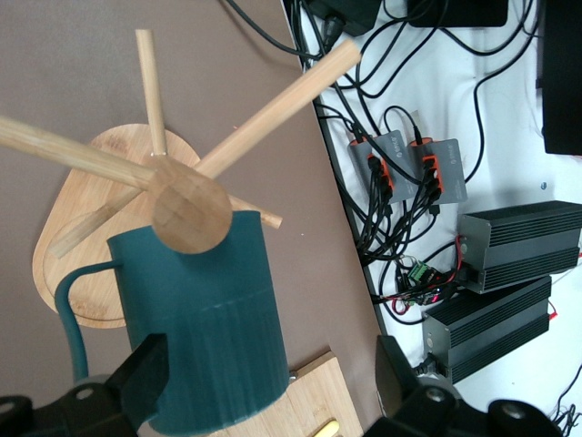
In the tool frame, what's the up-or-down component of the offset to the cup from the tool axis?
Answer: Up by 3.1 cm
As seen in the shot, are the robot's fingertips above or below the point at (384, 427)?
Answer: Above
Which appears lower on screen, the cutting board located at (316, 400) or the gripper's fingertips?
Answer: The cutting board located at (316, 400)
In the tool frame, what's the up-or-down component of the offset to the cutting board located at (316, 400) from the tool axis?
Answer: Down by 22.2 cm
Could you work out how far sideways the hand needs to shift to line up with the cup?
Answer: Left by 2.5 cm
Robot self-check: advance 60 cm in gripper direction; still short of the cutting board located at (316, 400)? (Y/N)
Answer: N
